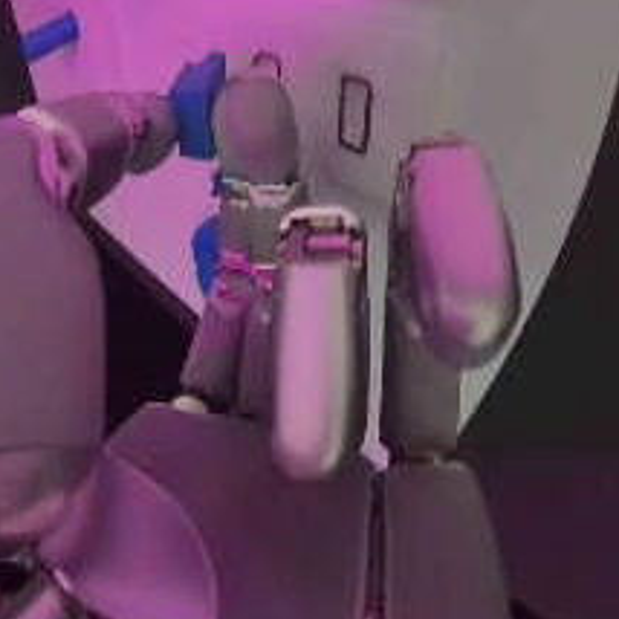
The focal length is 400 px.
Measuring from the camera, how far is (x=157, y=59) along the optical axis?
0.574ft

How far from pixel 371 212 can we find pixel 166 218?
177 millimetres

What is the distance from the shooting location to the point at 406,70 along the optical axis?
11.9 cm

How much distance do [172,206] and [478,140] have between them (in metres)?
0.21

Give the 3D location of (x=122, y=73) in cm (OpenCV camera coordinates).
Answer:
(-10.9, -11.3, 19.6)

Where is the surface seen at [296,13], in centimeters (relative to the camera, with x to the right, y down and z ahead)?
(0.0, -8.4, 12.4)

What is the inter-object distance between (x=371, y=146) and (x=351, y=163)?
11 mm

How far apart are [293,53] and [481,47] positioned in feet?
0.22

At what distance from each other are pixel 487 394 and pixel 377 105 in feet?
0.40

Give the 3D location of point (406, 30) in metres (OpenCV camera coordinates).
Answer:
(0.035, -0.066, 0.111)

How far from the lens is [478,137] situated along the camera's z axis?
12.4 cm

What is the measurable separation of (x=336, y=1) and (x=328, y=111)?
0.03 meters

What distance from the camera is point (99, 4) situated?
17.2cm

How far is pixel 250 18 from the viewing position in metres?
0.13

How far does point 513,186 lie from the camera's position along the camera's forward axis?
0.407 ft

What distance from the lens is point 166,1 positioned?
0.15 meters

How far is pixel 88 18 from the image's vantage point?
18.2 cm

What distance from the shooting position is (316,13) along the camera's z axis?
121mm
